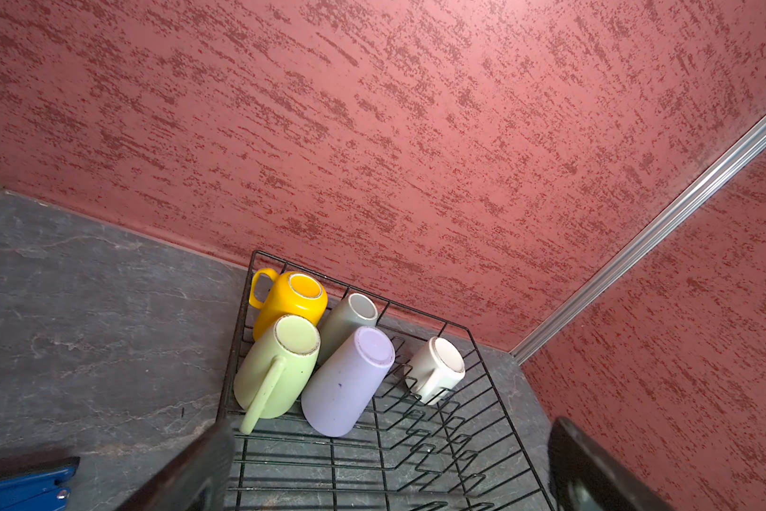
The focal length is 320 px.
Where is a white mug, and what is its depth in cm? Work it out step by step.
Position in the image: (436, 364)
Opposite edges: (412, 392), (456, 348)
Size in the image = √((456 - 412)² + (392 - 348)²) = 62 px
Real size ≈ 10.7 cm
Distance from the camera = focal length · real size / size in the image = 320 · 10.7 / 62 = 55.2 cm
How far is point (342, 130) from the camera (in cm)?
50.3
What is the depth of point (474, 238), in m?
0.690
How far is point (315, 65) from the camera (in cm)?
44.6
